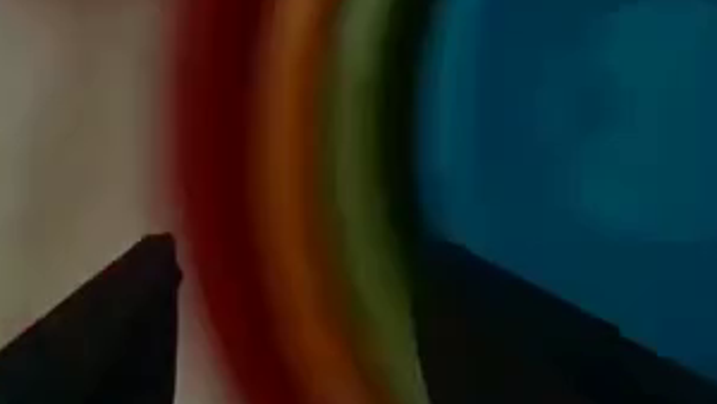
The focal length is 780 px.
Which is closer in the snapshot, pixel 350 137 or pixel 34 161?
pixel 350 137

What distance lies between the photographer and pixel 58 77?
8.88 inches

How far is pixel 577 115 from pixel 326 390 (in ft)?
0.28

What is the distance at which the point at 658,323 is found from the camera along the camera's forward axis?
0.621 ft

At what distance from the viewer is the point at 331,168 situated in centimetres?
14.7

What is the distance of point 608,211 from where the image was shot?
188 mm

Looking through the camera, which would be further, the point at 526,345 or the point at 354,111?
the point at 354,111

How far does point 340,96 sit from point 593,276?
0.250 ft

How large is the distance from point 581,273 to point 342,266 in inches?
2.49

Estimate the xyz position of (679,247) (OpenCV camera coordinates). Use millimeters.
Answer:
(73, 10, 192)

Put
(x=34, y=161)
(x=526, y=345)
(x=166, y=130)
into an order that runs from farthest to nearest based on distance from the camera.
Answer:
1. (x=34, y=161)
2. (x=166, y=130)
3. (x=526, y=345)

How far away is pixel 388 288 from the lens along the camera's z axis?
0.492ft

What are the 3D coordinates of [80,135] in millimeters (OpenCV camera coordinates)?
(-86, -20, 228)

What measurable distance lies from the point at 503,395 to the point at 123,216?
17.2 cm

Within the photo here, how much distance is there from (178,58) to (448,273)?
0.06 metres

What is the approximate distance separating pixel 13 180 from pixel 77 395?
0.615 feet

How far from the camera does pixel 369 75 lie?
0.15 metres

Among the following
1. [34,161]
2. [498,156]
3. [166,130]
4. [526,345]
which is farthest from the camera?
[34,161]

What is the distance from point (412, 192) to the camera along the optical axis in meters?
0.16

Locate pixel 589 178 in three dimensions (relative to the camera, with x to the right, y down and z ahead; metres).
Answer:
(0.052, -0.006, 0.186)

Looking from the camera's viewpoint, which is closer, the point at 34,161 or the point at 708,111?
the point at 708,111

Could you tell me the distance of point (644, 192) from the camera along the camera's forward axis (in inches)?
7.48

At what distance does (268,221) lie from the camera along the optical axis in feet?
0.47
